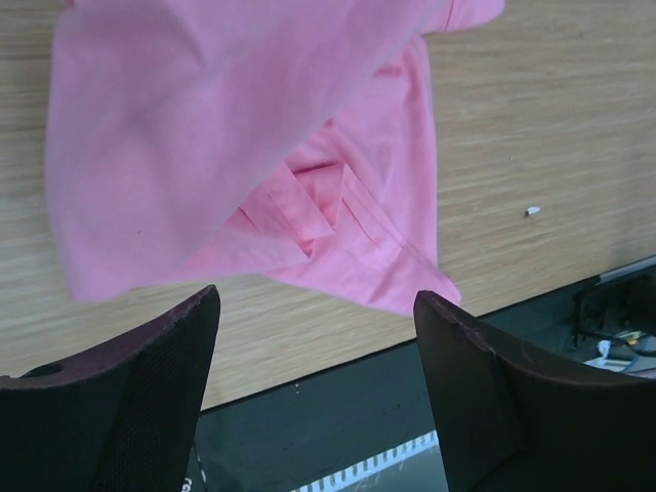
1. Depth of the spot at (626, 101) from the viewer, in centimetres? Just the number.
39.8
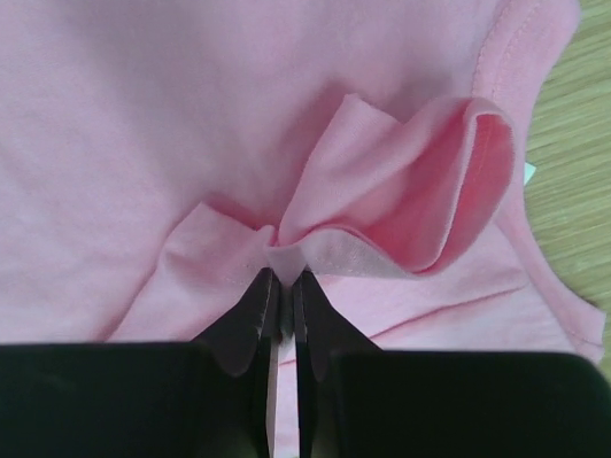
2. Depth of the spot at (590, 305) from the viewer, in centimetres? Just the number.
21.3
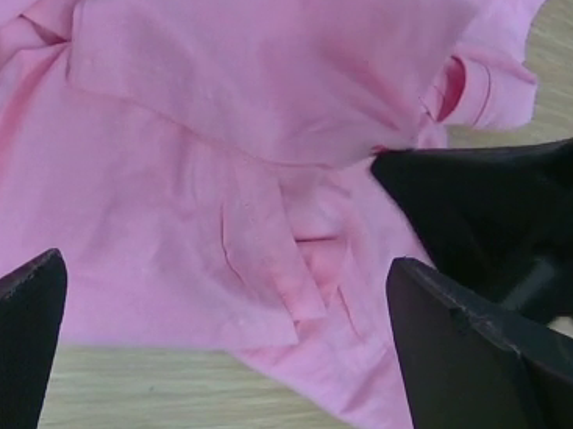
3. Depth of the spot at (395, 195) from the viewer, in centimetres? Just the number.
27.8
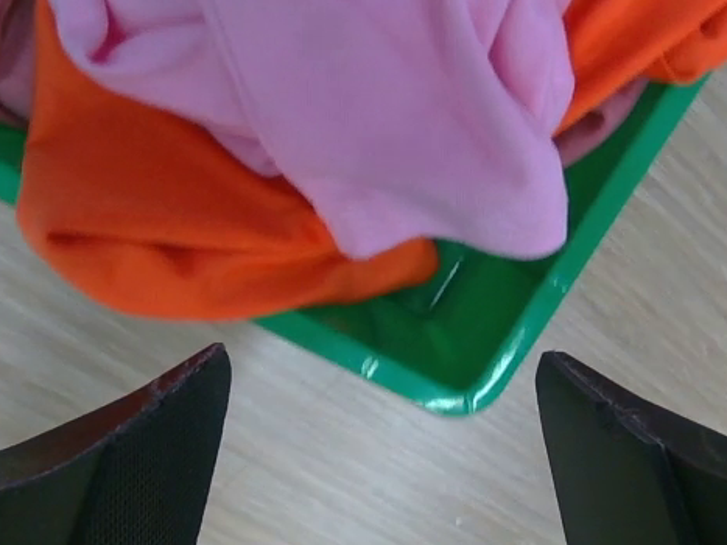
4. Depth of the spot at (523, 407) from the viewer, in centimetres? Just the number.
29.6
